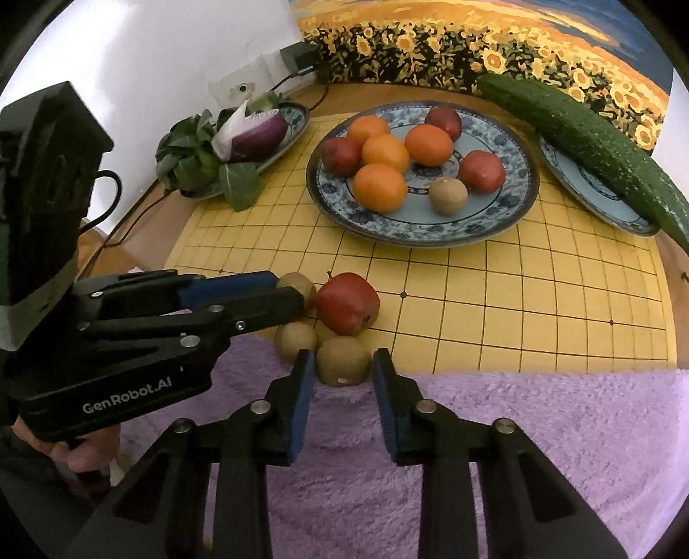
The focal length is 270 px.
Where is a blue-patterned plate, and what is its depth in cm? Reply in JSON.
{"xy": [486, 216], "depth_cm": 14.4}
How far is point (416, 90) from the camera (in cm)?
26.0
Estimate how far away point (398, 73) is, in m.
0.260
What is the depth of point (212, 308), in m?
0.098
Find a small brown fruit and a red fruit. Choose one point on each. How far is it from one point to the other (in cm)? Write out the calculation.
Small brown fruit: pixel (343, 360), depth ≈ 11.6 cm
Red fruit: pixel (348, 305), depth ≈ 12.2 cm
Difference across the image ≈ 2.4 cm
Depth difference = 12.2 - 11.6 = 0.6 cm
Total distance = √(difference across the image² + depth difference²) = √(2.4² + 0.6²) = 2.5 cm
